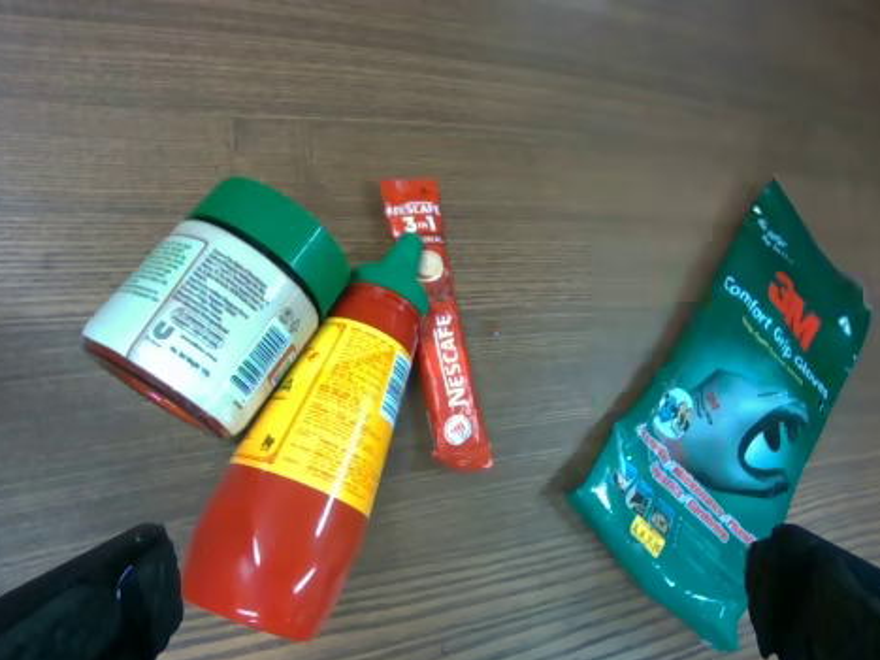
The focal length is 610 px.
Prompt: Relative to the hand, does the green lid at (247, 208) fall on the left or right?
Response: Left

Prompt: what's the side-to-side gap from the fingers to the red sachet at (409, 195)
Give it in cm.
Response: Left by 3.2 cm

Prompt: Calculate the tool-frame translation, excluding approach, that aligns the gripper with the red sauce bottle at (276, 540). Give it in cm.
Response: Left by 6.7 cm, down by 8.2 cm

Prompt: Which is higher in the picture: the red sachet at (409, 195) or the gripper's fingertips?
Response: The red sachet at (409, 195)

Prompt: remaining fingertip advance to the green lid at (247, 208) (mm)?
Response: Approximately 153 mm

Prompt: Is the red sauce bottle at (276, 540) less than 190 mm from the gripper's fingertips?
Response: Yep

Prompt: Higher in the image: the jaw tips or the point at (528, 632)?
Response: The jaw tips

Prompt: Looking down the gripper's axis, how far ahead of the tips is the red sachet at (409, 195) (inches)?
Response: Approximately 9.7 in

